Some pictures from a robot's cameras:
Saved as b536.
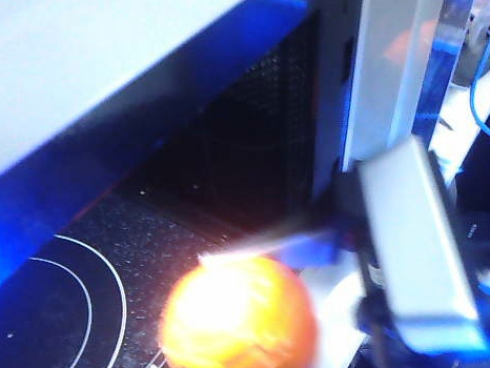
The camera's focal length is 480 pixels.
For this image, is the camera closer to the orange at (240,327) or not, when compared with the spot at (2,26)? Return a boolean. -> false
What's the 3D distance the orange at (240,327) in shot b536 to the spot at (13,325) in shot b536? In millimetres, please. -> 172 mm
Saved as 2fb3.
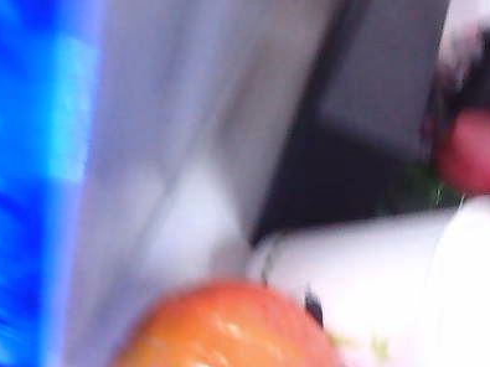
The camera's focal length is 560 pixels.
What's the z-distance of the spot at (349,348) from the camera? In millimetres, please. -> 185 mm
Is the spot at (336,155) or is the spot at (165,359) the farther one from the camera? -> the spot at (336,155)
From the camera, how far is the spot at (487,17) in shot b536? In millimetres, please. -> 483 mm
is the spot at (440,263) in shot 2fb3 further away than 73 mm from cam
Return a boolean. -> true
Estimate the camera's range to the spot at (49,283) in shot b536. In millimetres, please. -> 317 mm
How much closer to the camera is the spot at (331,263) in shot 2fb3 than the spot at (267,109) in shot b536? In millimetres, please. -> 49 mm
